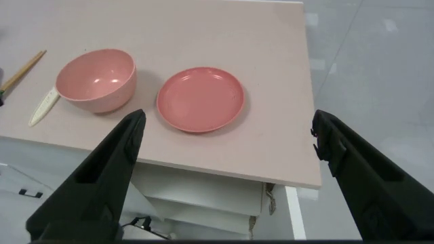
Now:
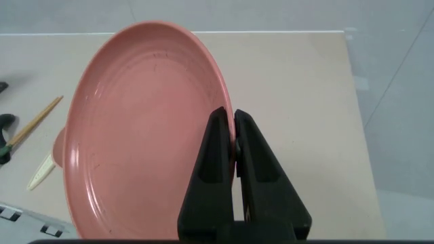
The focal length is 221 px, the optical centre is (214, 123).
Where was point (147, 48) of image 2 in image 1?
out of view
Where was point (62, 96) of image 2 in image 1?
[46, 50]
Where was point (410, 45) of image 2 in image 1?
[352, 18]
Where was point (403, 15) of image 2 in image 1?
out of view
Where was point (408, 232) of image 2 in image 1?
hidden
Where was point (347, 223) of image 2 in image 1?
[293, 133]
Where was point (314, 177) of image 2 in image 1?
[272, 107]
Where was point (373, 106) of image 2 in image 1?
[325, 72]
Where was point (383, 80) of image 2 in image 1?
[333, 49]
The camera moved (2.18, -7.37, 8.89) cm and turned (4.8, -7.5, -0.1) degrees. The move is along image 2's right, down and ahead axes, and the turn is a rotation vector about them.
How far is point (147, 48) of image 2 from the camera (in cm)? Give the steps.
Same point in image 1: out of view, so can't triangulate
Depth by eye ≈ 15.6 cm
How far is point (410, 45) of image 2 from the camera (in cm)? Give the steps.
Same point in image 1: (352, 18)
Lens distortion: too large to triangulate
Depth by eye ≈ 53.9 cm
